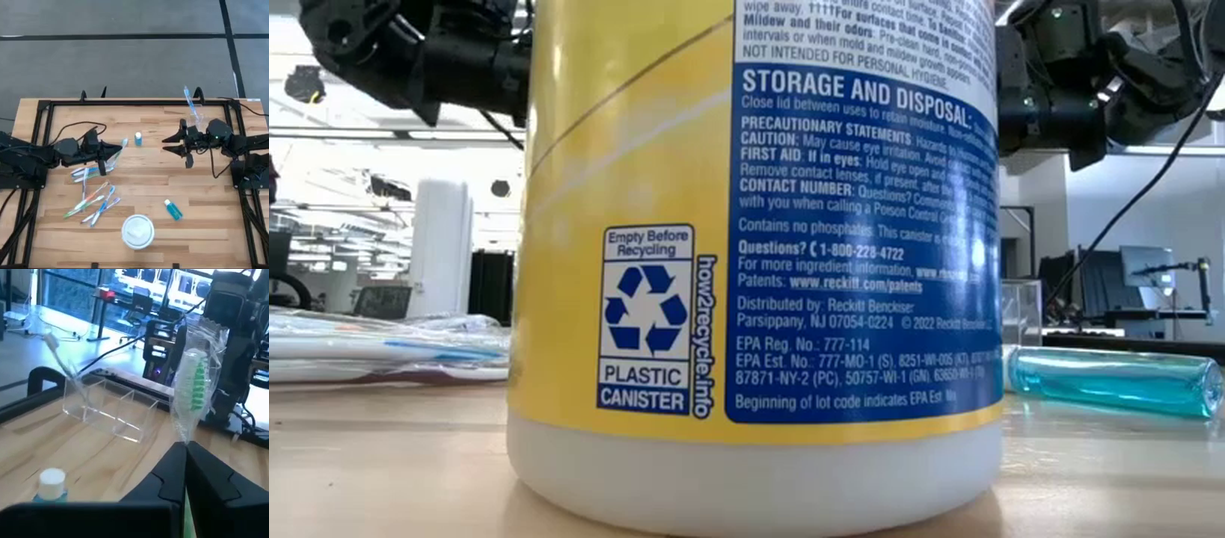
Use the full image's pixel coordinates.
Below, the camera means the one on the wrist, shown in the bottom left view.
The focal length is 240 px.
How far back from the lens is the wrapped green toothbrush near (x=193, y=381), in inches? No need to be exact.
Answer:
4 in
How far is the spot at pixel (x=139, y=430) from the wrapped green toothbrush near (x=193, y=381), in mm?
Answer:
421 mm
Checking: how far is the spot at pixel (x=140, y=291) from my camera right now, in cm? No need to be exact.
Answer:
374 cm
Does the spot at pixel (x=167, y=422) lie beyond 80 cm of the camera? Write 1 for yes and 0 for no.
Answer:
0
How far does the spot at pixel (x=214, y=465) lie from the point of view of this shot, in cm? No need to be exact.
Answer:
8 cm
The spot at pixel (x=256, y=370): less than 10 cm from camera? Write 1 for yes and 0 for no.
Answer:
0
